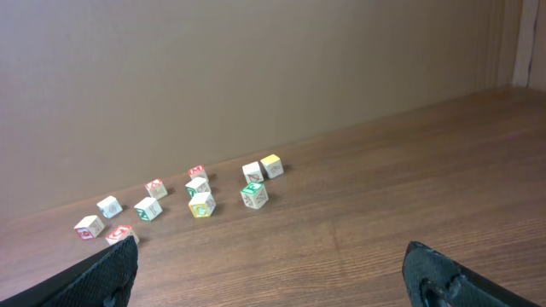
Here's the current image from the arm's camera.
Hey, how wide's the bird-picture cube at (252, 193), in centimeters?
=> Approx. 3.9 cm.
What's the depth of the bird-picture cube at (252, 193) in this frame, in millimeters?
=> Approx. 435 mm.
